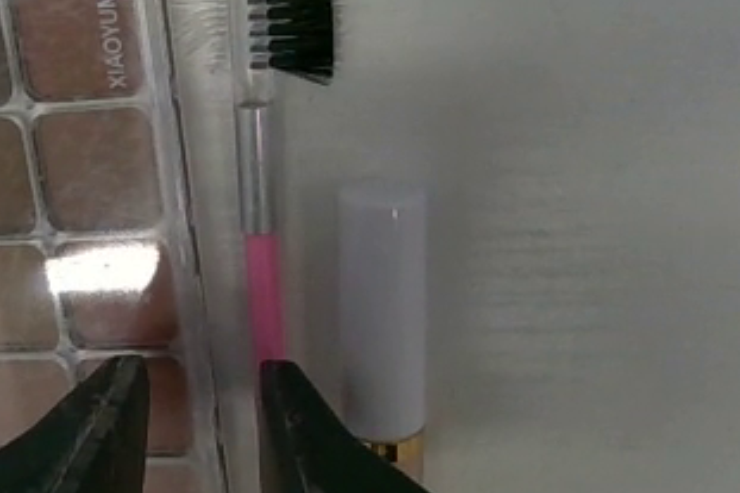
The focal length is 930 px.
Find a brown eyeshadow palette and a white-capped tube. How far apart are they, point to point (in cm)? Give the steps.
Brown eyeshadow palette: at (46, 303), depth ≈ 15.7 cm
White-capped tube: at (381, 303), depth ≈ 14.9 cm
Gap across the image ≈ 5.5 cm
Depth gap = 15.7 − 14.9 = 0.8 cm
Straight-line distance = √(gap across the image² + depth gap²) = √(5.5² + 0.8²) = 5.6 cm
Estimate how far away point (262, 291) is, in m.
0.150
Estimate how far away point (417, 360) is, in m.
0.152
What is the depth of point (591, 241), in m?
0.142
